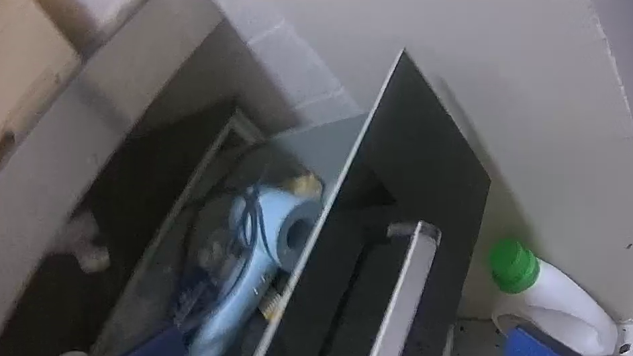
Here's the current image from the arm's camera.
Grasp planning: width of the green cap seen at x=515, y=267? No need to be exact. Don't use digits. six centimetres
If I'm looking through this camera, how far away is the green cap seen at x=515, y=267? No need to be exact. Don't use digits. fifty-eight centimetres
